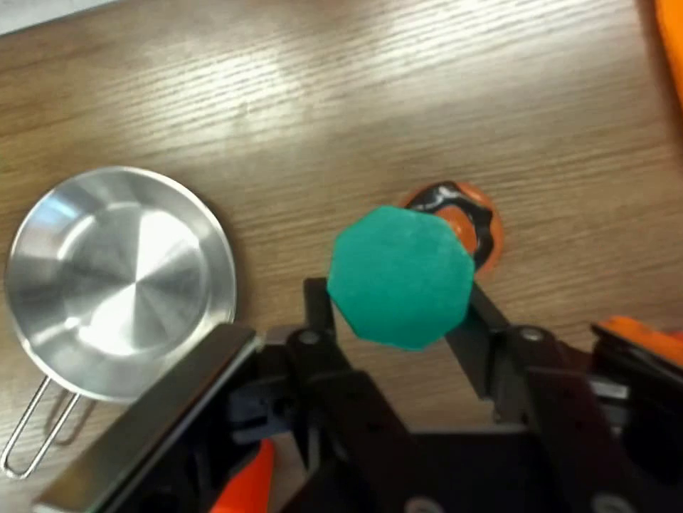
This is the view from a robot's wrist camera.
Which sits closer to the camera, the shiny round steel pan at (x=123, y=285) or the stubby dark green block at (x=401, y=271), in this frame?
the stubby dark green block
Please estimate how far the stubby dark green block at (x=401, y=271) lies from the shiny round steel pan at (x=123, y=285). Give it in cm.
22.5 cm
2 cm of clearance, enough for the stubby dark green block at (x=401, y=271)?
no
